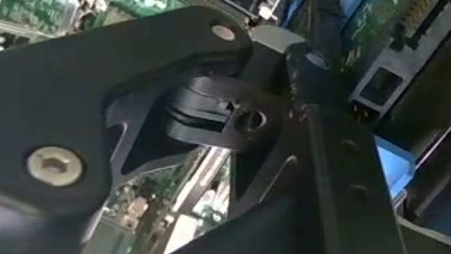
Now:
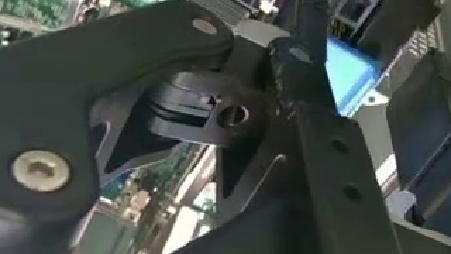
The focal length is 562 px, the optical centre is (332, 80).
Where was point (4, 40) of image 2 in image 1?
[0, 45]
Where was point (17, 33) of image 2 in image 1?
[13, 38]
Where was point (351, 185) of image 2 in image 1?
on the gripper
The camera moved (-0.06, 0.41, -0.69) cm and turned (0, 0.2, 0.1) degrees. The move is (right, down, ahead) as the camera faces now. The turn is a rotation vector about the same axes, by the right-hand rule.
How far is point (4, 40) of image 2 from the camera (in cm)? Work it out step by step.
Match in image 1: (0, 45)
Lens distortion: too large to triangulate
Estimated depth ≈ 38.9 cm
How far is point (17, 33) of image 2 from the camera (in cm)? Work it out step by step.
Match in image 1: (13, 38)
Lens distortion: small
With the camera's turn undone = (13, 38) rotated by (0, -0.2, -0.1) degrees = (10, 38)
Disparity in x = 10 - 17 = -7 px, too small to triangulate
Estimated depth ≈ 39.1 cm
